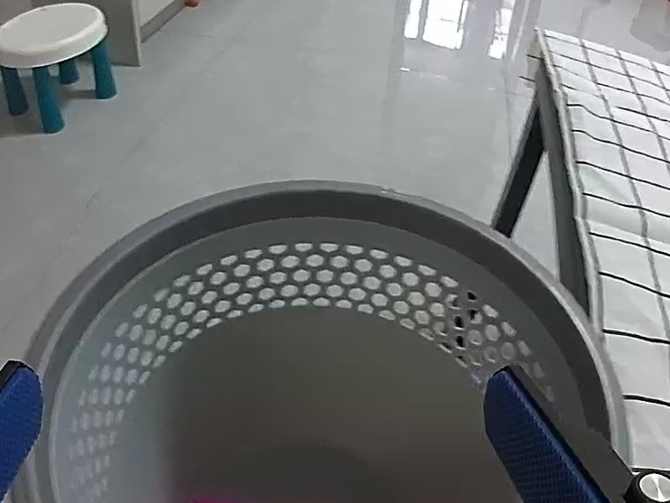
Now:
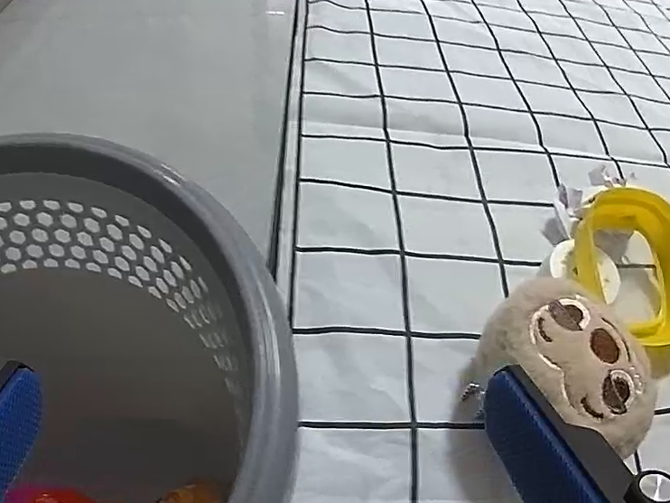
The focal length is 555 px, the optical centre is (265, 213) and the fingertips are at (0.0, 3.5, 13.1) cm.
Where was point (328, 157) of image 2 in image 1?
[613, 256]
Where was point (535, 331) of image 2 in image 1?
out of view
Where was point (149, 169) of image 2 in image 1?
[499, 242]
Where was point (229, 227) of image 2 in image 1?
[574, 308]
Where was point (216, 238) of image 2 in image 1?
[568, 316]
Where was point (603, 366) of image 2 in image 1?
out of view
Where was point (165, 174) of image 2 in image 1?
[513, 249]
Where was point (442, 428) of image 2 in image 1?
out of view
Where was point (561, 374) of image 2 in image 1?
out of view
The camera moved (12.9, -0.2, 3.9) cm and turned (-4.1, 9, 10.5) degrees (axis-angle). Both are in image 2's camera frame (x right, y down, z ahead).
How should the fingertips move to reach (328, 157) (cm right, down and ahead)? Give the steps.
Match in image 1: (613, 256)
Lens distortion: too large to triangulate
Depth by eye: about 27.6 cm
Right of the camera = (x - centre x) * depth / focal length = (328 - 265) * 27.6 / 555 = 3.1 cm
Down from the camera = (y - centre y) * depth / focal length = (157 - 213) * 27.6 / 555 = -2.8 cm
Offset = (right, down, depth) - fingertips = (3.1, -2.8, 27.6) - (0.0, 3.5, 13.1) = (3.1, -6.3, 14.5) cm
Between the fingers? no
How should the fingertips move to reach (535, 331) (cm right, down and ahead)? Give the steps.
Match in image 1: out of view, so can't triangulate
Depth by eye: about 16.7 cm
Right of the camera: about 9.0 cm
Down from the camera: about 4.0 cm
Offset = (right, down, depth) - fingertips = (9.0, 4.0, 16.7) - (0.0, 3.5, 13.1) = (9.0, 0.5, 3.6) cm
Between the fingers? no
